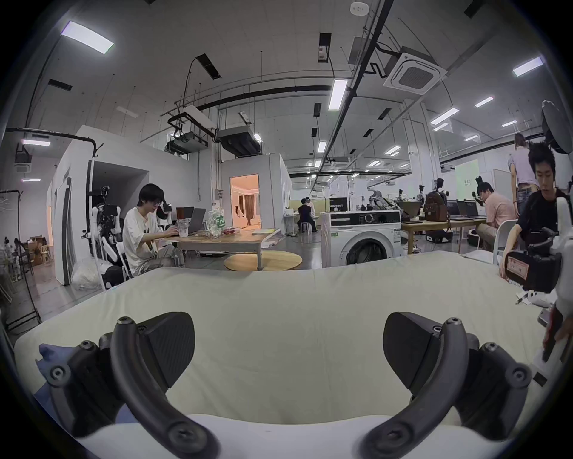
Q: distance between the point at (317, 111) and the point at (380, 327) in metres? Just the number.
7.78
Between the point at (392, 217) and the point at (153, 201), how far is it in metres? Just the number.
1.95
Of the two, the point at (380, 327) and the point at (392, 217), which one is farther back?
point at (392, 217)
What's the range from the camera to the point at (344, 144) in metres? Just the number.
7.58
